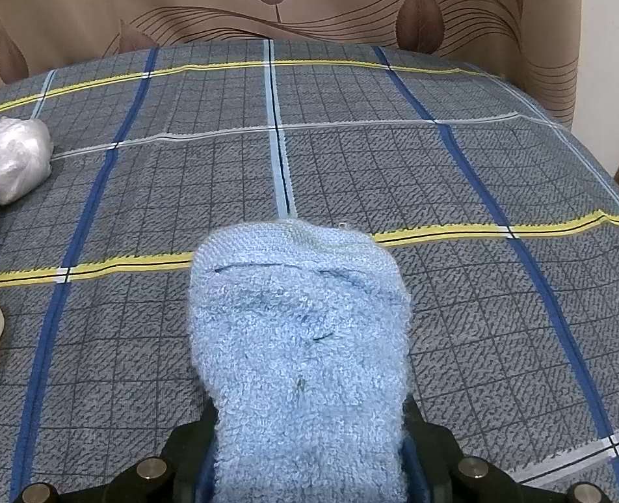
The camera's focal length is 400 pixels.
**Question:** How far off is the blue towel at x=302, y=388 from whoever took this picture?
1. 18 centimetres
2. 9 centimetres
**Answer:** 2.

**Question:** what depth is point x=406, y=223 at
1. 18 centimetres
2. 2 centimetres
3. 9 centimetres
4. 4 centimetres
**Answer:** 1.

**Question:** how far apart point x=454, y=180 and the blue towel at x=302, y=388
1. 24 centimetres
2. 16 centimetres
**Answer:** 2.

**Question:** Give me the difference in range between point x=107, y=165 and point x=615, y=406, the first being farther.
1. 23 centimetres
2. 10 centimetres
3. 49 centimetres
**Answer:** 2.

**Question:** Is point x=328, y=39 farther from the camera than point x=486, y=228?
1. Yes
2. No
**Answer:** 1.

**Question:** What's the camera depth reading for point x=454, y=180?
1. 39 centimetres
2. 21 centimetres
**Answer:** 2.

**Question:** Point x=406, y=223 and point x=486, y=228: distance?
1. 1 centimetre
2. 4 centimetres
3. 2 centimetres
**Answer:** 2.

